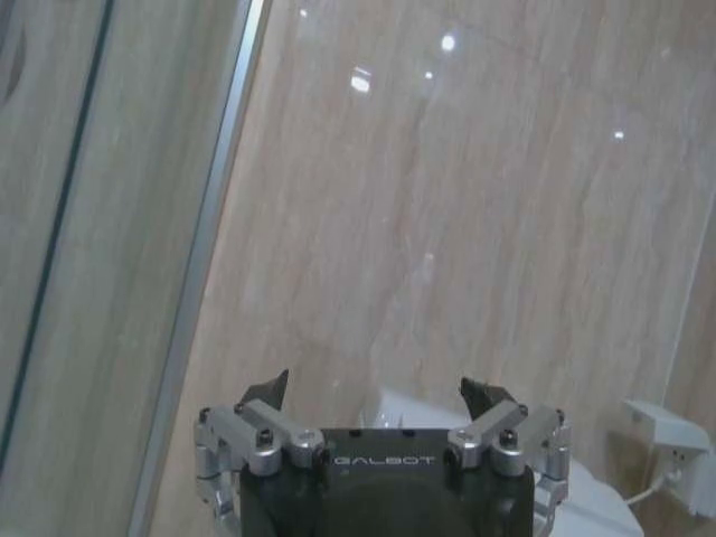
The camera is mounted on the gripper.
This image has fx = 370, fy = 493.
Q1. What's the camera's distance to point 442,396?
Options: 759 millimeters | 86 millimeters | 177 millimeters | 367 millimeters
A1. 759 millimeters

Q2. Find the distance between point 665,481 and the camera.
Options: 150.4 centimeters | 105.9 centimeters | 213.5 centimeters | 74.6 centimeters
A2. 74.6 centimeters

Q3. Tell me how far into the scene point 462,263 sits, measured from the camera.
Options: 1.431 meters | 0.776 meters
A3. 0.776 meters

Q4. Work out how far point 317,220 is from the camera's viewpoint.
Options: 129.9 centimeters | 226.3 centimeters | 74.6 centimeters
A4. 74.6 centimeters

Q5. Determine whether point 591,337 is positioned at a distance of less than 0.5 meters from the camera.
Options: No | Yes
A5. No

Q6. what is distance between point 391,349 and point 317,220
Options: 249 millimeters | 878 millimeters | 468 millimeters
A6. 249 millimeters

